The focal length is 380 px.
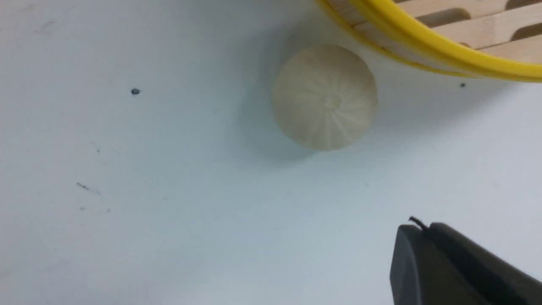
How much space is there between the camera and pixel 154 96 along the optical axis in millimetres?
204

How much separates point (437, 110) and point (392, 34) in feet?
0.267

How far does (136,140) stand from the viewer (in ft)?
0.685

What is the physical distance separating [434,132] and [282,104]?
0.296ft

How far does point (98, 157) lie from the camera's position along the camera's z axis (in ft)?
0.690

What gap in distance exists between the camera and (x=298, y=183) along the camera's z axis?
21.6 centimetres

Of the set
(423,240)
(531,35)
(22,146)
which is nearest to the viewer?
(423,240)

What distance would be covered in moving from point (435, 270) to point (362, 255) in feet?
0.464

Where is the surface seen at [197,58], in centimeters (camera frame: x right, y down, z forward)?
(-3.8, -4.9, 20.1)

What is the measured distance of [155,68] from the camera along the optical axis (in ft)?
0.660

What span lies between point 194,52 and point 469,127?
154 mm

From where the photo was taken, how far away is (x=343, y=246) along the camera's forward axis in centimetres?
22.5

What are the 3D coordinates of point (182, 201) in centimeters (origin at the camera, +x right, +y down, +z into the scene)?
(-5.0, 2.8, 21.7)

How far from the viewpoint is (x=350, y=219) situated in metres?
0.222

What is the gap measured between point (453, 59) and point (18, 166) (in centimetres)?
22.0

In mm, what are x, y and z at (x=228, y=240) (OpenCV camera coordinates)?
(-25, 51, 223)

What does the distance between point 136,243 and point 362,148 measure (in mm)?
140

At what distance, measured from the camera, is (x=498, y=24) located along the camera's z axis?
17.2cm

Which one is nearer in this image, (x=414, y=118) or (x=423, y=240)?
(x=423, y=240)

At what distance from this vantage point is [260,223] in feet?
0.725

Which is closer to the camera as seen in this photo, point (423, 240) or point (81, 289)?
point (423, 240)

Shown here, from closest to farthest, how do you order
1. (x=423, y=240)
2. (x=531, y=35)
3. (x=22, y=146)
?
1. (x=423, y=240)
2. (x=531, y=35)
3. (x=22, y=146)
